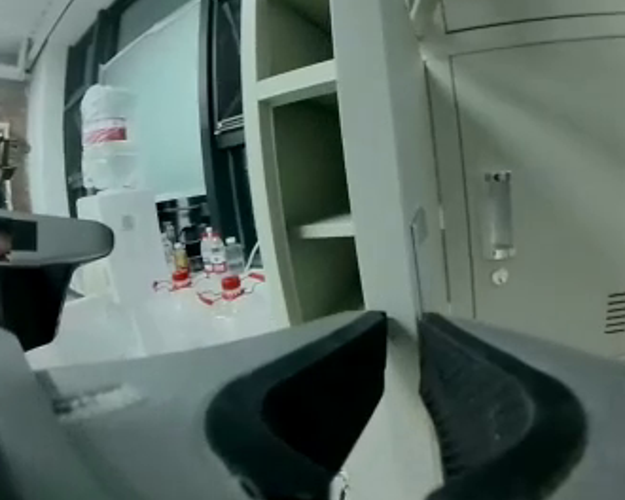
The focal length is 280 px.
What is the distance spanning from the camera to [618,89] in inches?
6.33

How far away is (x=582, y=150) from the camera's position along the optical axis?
20.9 centimetres

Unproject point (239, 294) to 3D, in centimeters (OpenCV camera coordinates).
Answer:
(-24.0, 14.8, 100.7)

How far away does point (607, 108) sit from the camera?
177mm

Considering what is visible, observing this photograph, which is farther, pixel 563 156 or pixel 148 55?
pixel 148 55

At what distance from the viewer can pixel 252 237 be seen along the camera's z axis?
1.717 meters

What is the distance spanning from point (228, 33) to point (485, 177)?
170.3 cm

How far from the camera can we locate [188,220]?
2.023 meters

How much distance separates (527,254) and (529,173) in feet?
0.332

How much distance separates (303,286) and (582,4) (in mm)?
599

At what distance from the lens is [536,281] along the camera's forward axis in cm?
28.7

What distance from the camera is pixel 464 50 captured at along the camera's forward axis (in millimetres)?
242

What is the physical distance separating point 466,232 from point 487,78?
0.189 metres

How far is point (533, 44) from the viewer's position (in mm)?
198

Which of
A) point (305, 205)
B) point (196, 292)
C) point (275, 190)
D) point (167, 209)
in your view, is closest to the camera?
point (275, 190)

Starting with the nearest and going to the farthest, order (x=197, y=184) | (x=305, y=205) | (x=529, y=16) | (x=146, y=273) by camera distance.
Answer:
1. (x=529, y=16)
2. (x=305, y=205)
3. (x=146, y=273)
4. (x=197, y=184)

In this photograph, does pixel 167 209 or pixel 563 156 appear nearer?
pixel 563 156

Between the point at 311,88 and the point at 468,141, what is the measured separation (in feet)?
0.755

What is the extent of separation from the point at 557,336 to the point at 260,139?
0.513 m

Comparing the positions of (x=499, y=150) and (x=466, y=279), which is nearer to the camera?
(x=499, y=150)

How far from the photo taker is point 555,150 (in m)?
0.226

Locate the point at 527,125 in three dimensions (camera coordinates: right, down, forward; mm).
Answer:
(234, -129, 234)

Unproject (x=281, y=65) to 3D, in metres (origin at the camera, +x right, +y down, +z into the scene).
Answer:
(-0.073, -0.318, 0.452)
